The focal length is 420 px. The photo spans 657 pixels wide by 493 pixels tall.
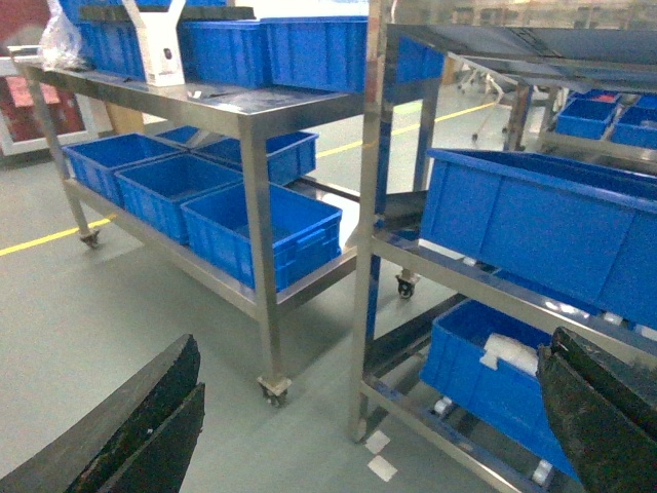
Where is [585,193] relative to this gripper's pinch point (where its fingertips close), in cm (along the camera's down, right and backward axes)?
(-11.3, 34.3, -48.8)

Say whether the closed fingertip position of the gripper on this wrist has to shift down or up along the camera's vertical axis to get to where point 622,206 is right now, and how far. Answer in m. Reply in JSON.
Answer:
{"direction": "up", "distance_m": 0.091}

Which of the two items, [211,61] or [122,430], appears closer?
[122,430]

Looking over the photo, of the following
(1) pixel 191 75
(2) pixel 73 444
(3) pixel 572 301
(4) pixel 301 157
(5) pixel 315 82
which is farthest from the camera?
(4) pixel 301 157

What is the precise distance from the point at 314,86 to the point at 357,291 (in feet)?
1.879

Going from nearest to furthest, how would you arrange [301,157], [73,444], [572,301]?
1. [73,444]
2. [572,301]
3. [301,157]

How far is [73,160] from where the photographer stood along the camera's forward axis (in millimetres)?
1750

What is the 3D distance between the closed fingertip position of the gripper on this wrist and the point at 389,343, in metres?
1.069

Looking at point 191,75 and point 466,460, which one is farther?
point 191,75

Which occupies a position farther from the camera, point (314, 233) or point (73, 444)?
point (314, 233)

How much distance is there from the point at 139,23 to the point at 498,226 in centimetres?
113.1

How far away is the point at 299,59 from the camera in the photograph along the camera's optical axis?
1.100 metres

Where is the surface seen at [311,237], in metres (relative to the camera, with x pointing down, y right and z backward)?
(-0.053, -0.076, -1.175)

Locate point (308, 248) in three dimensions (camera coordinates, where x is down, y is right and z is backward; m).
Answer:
(-0.024, -0.086, -1.185)

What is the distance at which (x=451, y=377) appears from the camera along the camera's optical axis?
977 mm

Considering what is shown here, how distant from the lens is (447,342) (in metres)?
0.964

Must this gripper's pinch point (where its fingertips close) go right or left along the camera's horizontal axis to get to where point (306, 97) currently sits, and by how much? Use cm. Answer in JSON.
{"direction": "left", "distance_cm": 8.8}

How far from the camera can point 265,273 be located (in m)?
1.022

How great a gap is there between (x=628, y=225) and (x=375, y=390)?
651 millimetres

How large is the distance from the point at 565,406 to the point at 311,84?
1.139 metres

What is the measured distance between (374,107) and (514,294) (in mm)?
390

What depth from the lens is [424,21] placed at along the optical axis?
1.980ft

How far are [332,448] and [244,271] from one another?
560mm

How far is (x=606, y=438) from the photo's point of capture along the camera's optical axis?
78 millimetres

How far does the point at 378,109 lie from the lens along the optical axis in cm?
71.1

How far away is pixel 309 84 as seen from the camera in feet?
3.661

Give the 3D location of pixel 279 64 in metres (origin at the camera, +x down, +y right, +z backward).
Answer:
(-0.541, -0.165, -1.160)
